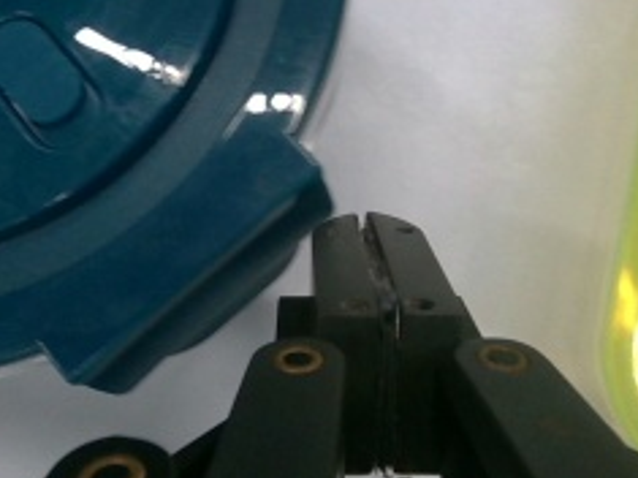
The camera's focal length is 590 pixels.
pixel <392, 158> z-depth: 16.5 cm
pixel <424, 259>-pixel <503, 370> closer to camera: pixel <503, 370>
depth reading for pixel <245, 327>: 15.6 cm
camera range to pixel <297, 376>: 6.8 cm
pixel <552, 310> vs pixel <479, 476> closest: pixel <479, 476>
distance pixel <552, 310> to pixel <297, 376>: 10.5 cm
